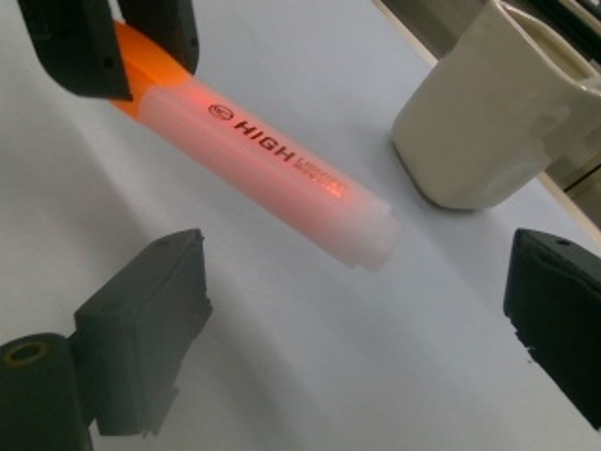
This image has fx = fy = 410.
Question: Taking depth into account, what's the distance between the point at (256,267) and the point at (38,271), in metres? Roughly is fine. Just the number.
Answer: 0.08

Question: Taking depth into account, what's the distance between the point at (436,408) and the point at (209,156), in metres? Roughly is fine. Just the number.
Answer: 0.15

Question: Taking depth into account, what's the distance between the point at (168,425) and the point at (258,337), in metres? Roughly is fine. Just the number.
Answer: 0.05

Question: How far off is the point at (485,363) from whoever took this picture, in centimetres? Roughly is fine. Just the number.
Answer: 21

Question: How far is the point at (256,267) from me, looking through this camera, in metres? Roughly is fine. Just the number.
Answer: 0.18

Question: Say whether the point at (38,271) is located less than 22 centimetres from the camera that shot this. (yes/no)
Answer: Yes

